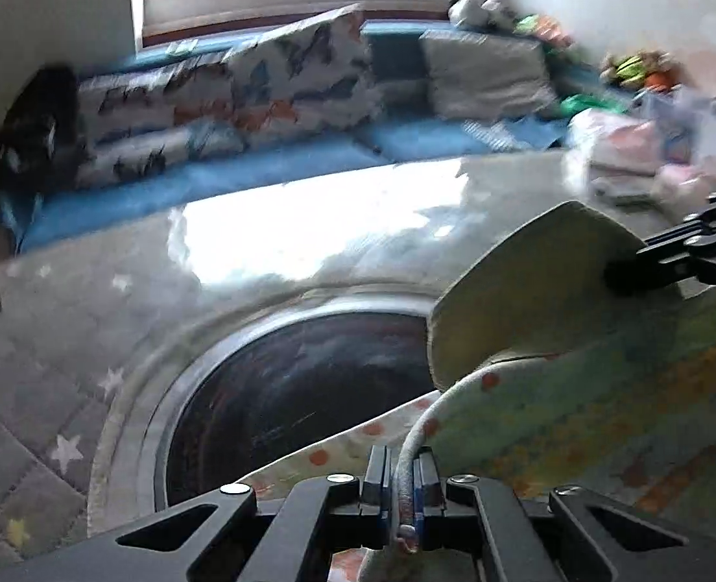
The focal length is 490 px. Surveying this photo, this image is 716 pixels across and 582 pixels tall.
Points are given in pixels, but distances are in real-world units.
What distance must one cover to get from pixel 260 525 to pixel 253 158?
153.3 centimetres

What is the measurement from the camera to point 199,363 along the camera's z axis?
30.2 centimetres

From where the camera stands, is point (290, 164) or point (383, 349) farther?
point (290, 164)

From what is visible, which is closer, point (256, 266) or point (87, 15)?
point (256, 266)

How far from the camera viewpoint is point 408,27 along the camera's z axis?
1.936m

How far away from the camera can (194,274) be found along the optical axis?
1.268 feet

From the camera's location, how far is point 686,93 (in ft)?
4.635

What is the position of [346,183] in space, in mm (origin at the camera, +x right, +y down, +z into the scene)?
(-14, -119, 524)

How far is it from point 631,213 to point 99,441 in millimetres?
544

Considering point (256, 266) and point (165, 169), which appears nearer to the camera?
point (256, 266)

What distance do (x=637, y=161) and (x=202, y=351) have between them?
1.949 ft

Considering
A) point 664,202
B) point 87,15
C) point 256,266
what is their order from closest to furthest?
point 256,266 → point 664,202 → point 87,15

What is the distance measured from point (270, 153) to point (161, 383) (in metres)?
1.378

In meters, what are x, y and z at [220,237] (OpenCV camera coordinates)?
(-0.128, -0.051, 0.435)

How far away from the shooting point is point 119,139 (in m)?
1.514

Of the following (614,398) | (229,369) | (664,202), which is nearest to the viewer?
(614,398)

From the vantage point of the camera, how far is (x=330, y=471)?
22.6 centimetres

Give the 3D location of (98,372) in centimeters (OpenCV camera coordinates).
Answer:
(-17.9, 5.1, 29.4)

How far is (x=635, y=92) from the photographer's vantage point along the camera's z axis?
1.715 meters

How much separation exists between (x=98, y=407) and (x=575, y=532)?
0.284m

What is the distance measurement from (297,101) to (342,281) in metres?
1.539

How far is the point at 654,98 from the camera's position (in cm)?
150.0

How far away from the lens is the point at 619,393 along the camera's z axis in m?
0.171
